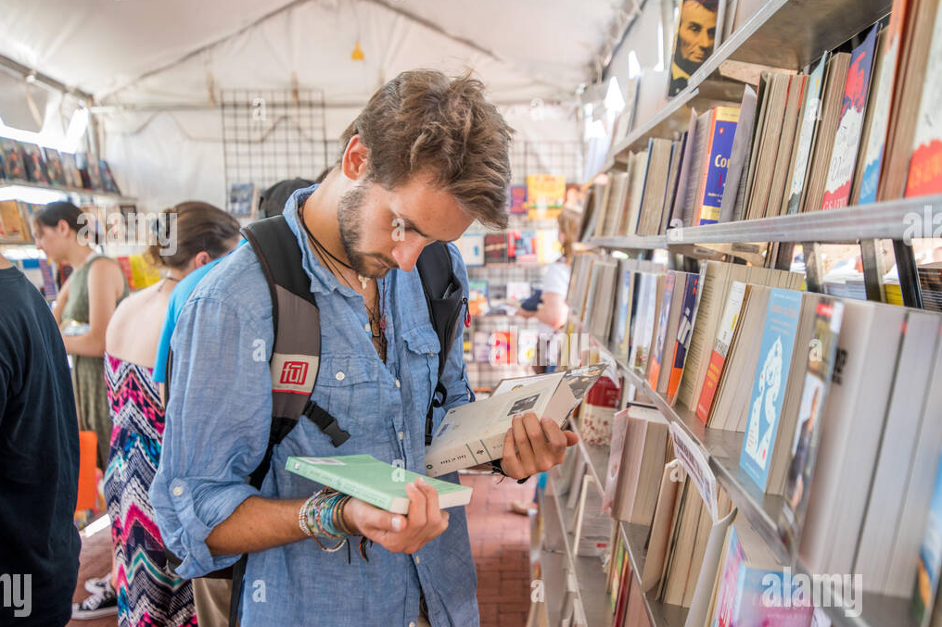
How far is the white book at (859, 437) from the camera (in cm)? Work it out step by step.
Edges: (876, 302), (825, 574)
True size ≈ 27.7 cm
Size in pixels = sqrt((876 - 825)^2 + (574 - 302)^2) = 277 px
Focal length ≈ 700 px
Depth = focal length * true size / size in pixels = 700 * 27.7 / 277 = 70.0 cm
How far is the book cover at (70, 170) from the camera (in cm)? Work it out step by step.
Edges: (65, 152), (75, 189)
True size ≈ 32.9 cm
Size in pixels = sqrt((75 - 65)^2 + (189 - 152)^2) = 38 px
Depth = focal length * true size / size in pixels = 700 * 32.9 / 38 = 606.1 cm
